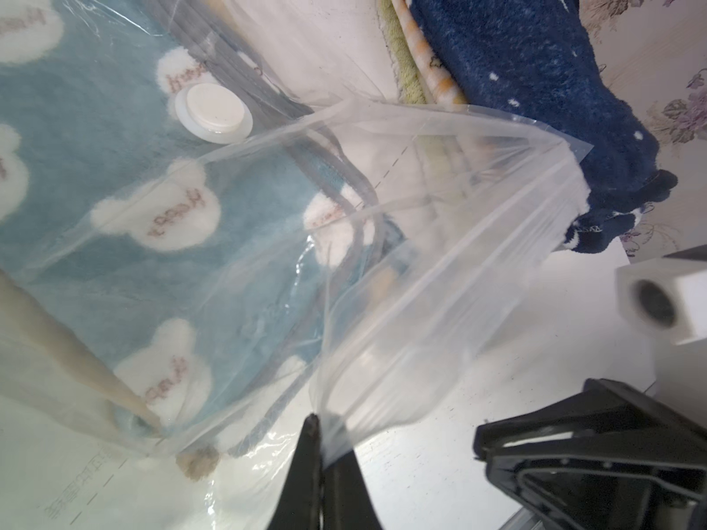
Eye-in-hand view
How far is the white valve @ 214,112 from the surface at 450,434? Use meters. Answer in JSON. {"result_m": 0.335}
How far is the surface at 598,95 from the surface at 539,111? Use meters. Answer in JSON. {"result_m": 0.094}
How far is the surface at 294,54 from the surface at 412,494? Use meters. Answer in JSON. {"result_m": 0.417}
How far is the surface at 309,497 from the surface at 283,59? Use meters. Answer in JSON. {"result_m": 0.342}
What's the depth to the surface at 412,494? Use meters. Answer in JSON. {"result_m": 0.275}
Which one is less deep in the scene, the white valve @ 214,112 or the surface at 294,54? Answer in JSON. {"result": "white valve @ 214,112"}
